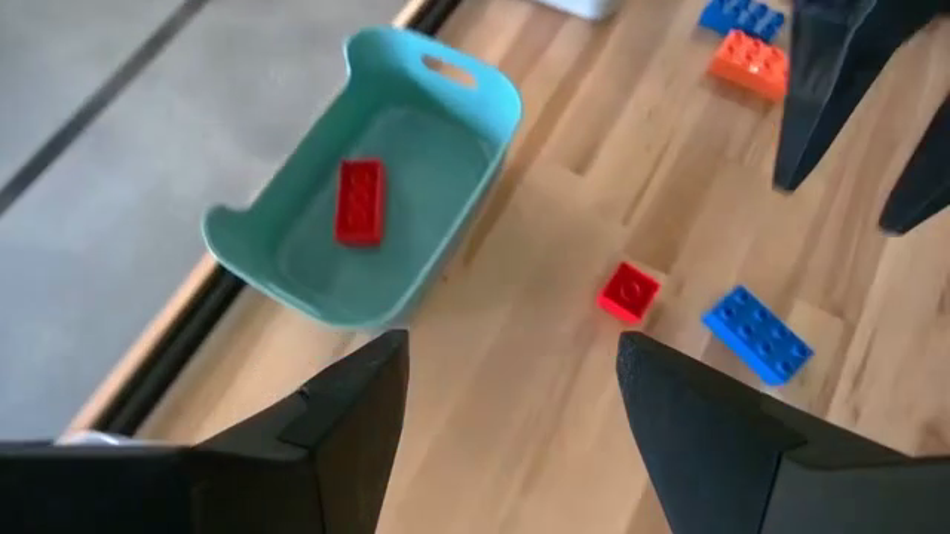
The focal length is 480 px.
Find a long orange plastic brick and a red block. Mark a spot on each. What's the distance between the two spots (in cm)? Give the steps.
Long orange plastic brick: at (750, 61), depth ~ 38.7 cm
Red block: at (361, 193), depth ~ 36.6 cm
Difference across the image ~ 33.0 cm
Depth difference = 38.7 - 36.6 = 2.1 cm
Straight-line distance = sqrt(difference across the image**2 + depth difference**2) = sqrt(33.0**2 + 2.1**2) = 33.1 cm
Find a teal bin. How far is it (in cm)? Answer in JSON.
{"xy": [431, 123], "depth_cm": 39.8}
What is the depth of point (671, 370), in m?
0.084
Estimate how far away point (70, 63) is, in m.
1.481
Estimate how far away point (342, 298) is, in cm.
35.5
